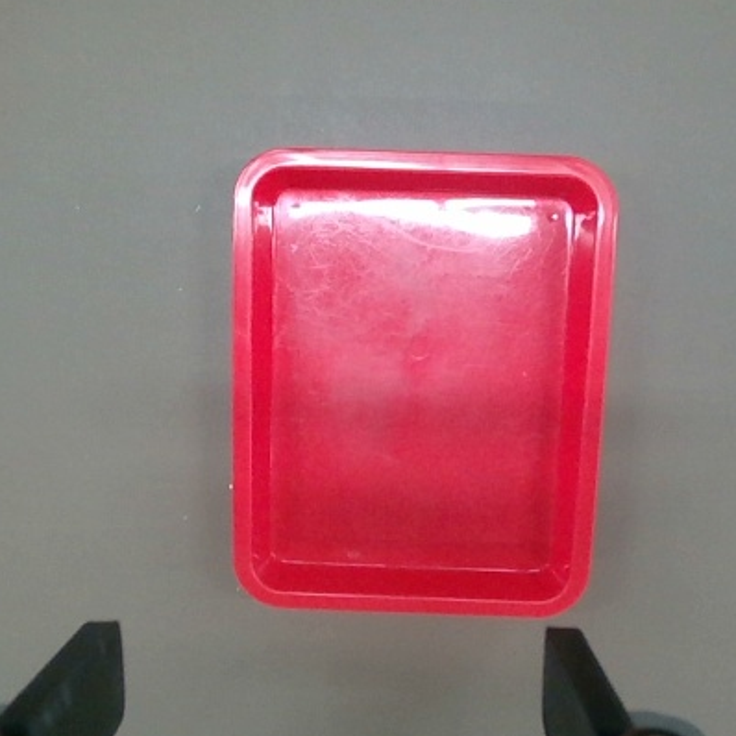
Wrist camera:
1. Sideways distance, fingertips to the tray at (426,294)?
Right by 43 mm
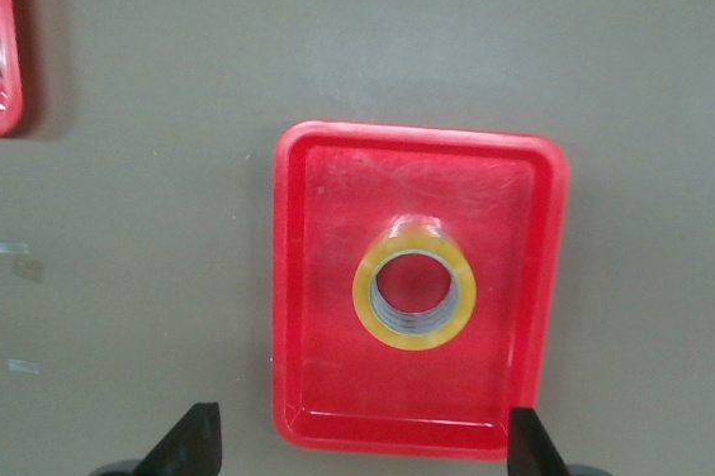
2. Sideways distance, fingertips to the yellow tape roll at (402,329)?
Right by 15 mm
